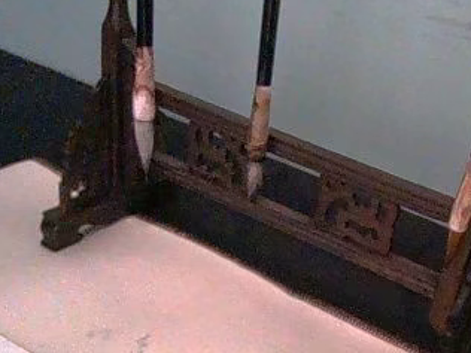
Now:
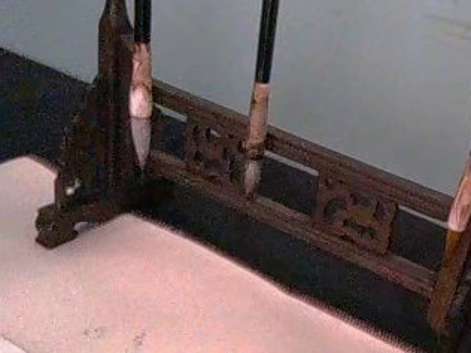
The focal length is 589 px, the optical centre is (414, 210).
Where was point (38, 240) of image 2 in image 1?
[43, 243]
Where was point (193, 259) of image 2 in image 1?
[196, 261]
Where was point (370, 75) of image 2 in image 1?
[371, 76]
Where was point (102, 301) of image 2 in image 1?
[106, 303]
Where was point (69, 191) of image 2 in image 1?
[73, 194]
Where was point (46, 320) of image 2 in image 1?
[51, 323]
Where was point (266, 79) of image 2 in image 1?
[267, 82]
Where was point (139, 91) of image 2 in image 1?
[142, 94]
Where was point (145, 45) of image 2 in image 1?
[147, 49]
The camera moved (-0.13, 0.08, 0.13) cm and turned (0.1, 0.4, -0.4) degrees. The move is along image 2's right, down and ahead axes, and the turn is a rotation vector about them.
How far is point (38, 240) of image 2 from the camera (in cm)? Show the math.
Match in image 1: (43, 243)
Lens distortion: small
With the camera's turn undone = (43, 243) rotated by (-0.1, -0.4, 0.4) degrees = (37, 242)
Disparity in y = 242 - 240 = 2 px, too small to triangulate
Depth by eye ≈ 36.5 cm
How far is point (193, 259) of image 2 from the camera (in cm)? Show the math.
Match in image 1: (196, 261)
Lens distortion: small
With the camera's turn undone = (196, 261) rotated by (-0.1, -0.4, 0.4) degrees = (191, 261)
Disparity in x = 191 - 193 = -2 px, too small to triangulate
Depth by eye ≈ 38.2 cm
